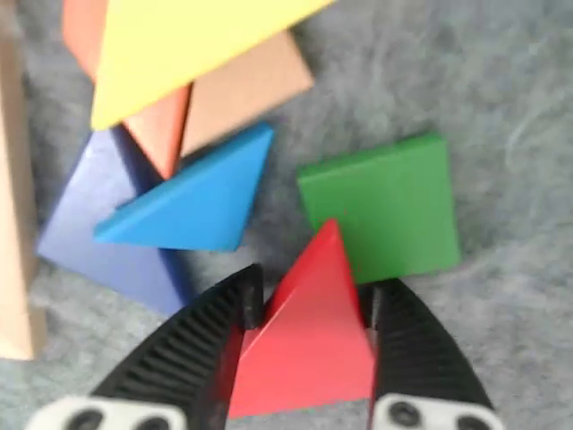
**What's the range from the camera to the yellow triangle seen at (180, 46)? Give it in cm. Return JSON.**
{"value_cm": 7.1}

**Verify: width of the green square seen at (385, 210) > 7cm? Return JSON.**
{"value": false}

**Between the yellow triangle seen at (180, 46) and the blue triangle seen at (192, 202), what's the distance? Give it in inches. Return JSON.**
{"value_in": 1.4}

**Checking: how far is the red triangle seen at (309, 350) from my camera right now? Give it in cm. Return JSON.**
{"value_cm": 11.6}

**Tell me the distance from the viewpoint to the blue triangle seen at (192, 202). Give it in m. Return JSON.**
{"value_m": 0.096}

